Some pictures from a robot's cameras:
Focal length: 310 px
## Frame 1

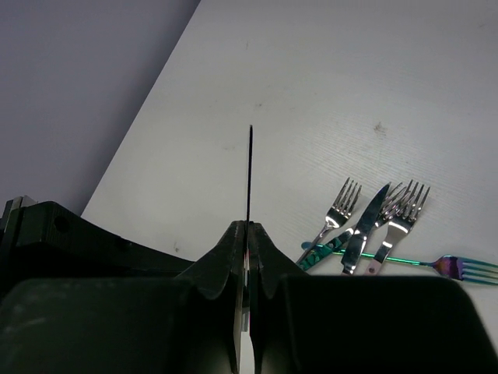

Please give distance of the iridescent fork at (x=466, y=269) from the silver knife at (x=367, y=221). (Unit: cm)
11 cm
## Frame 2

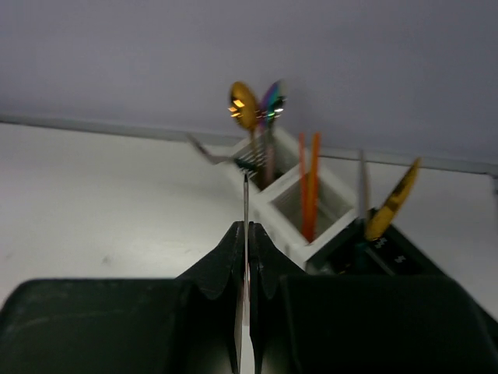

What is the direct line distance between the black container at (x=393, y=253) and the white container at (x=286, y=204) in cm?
15 cm
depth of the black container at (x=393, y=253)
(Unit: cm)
36 cm
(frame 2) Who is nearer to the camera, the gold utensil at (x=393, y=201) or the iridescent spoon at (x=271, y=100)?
The gold utensil
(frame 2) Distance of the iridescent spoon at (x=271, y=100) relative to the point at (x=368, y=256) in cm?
24 cm
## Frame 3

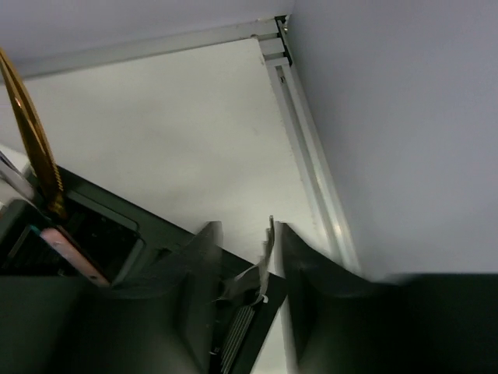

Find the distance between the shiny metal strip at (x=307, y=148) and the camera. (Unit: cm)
38 cm
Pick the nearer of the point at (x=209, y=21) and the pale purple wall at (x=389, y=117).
The pale purple wall at (x=389, y=117)
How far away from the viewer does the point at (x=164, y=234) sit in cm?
20 cm
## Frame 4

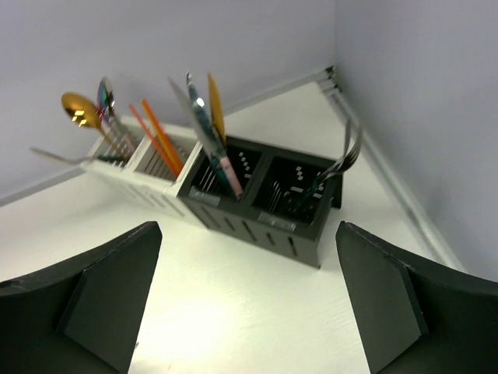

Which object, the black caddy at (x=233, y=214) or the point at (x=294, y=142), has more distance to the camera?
The point at (x=294, y=142)
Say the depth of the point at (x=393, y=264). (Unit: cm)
9 cm
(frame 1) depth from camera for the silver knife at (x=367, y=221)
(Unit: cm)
37 cm
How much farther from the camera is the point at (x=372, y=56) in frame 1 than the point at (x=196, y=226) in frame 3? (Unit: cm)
9 cm
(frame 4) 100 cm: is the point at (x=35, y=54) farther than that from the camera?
No
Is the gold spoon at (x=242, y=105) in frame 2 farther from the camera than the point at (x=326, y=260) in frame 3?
Yes
